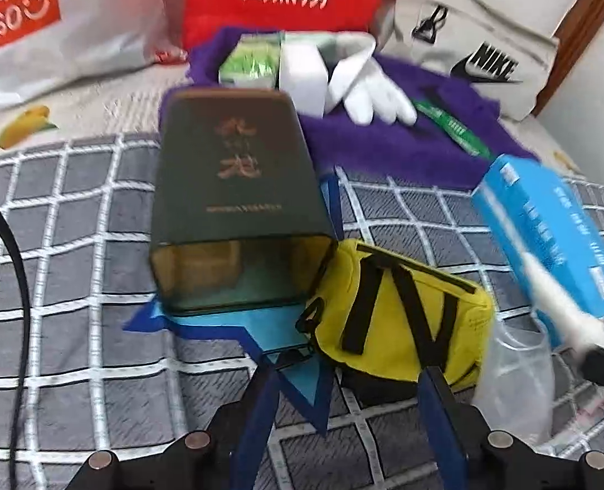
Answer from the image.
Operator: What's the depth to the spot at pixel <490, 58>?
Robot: 38.2cm
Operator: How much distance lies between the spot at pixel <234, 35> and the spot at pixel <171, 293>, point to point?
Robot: 31.9cm
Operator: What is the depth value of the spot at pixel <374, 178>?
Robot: 26.2cm
